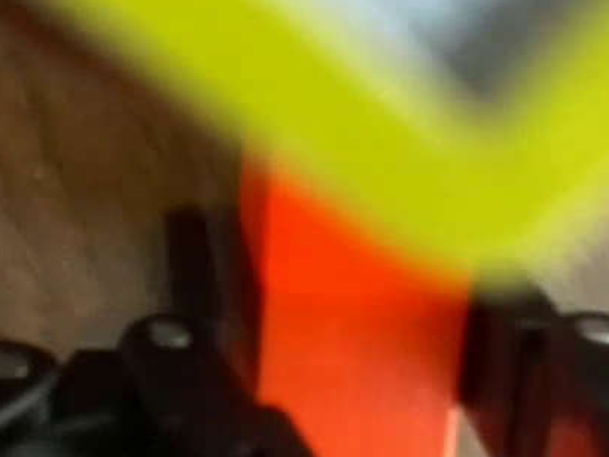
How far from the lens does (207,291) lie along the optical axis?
5.61 inches

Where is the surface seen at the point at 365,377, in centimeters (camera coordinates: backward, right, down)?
(-15.6, 0.8, 2.0)

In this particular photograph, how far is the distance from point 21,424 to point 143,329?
0.068ft

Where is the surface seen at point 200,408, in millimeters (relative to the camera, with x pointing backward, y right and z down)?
(-109, -10, 18)

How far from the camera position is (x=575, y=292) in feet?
0.63

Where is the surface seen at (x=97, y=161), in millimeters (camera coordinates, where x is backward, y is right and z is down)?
(-166, -32, -10)

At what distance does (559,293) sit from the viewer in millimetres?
192

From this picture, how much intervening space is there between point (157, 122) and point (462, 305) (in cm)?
5.2

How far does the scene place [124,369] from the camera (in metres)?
0.12

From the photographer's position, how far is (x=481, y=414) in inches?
6.15

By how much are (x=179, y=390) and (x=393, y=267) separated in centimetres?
4.5

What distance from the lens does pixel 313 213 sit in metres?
0.15

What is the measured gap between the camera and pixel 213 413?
0.11 metres

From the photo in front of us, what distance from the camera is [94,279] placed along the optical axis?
175 mm

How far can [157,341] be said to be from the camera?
0.12 metres
